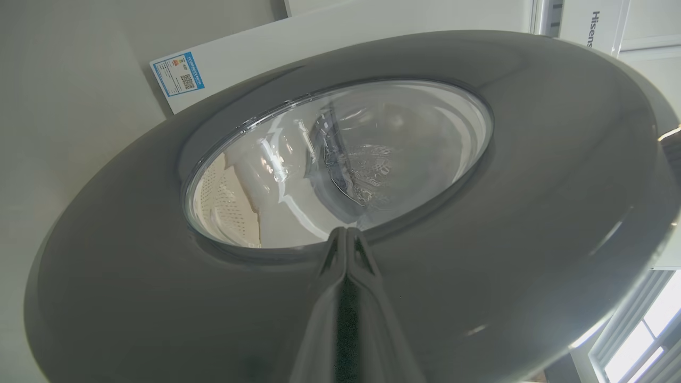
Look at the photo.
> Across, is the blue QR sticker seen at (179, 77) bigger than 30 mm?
Yes
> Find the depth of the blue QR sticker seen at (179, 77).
The camera is 50.9 cm from the blue QR sticker seen at (179, 77).
